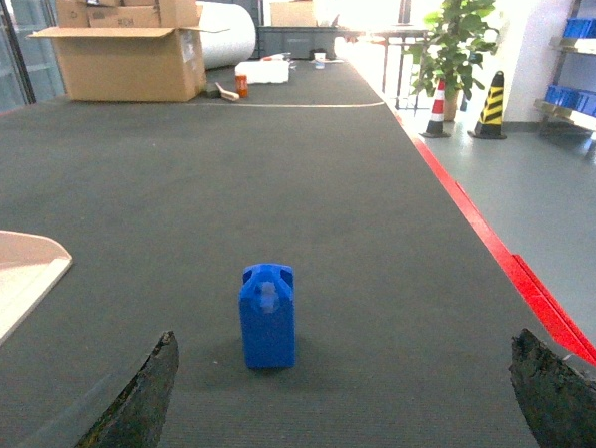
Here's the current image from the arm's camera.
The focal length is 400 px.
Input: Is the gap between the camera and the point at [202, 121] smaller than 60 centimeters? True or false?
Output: false
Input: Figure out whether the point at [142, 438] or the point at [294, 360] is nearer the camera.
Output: the point at [142, 438]
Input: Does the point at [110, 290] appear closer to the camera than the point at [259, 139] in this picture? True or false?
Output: true
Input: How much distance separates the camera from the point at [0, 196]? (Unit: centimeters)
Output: 72.8 centimeters
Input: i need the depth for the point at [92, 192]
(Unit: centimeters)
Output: 74.7 centimeters
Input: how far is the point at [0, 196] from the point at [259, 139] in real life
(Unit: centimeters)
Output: 56.8 centimeters
